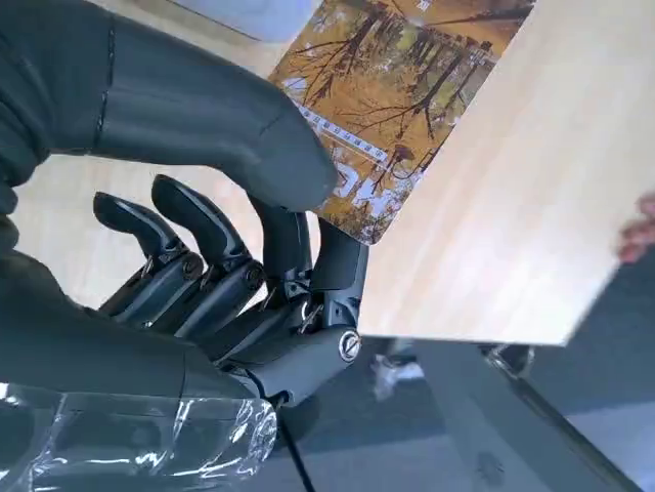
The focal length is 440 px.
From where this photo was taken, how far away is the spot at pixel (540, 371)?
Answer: The spot at pixel (540, 371) sits about 7.1 feet away.
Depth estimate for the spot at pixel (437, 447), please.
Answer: 6.8 feet or so.
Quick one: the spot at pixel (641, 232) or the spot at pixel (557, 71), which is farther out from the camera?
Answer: The spot at pixel (641, 232), I'd say.
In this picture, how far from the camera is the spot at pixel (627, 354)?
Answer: About 8.1 feet from the camera.
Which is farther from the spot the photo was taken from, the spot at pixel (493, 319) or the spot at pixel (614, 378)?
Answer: Probably the spot at pixel (614, 378).
